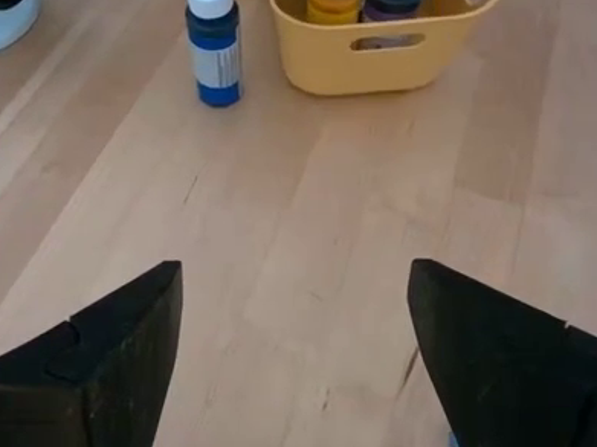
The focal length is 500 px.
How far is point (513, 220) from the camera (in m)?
0.312
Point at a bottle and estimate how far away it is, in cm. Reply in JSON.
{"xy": [211, 11], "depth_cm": 29.5}
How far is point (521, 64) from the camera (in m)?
0.375
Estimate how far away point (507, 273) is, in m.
0.296
